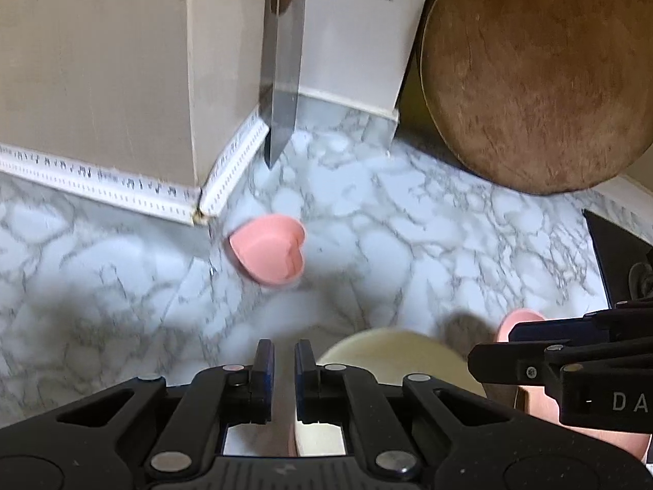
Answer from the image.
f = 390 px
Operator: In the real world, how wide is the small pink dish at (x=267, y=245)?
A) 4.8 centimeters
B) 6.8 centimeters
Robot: B
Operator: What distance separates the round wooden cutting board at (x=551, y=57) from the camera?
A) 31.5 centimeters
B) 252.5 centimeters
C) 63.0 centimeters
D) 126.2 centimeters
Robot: A
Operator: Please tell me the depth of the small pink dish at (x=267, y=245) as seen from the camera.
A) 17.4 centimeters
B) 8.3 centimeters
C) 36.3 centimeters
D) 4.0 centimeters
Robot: C
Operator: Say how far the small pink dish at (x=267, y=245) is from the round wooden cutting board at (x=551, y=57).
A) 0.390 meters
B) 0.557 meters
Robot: A
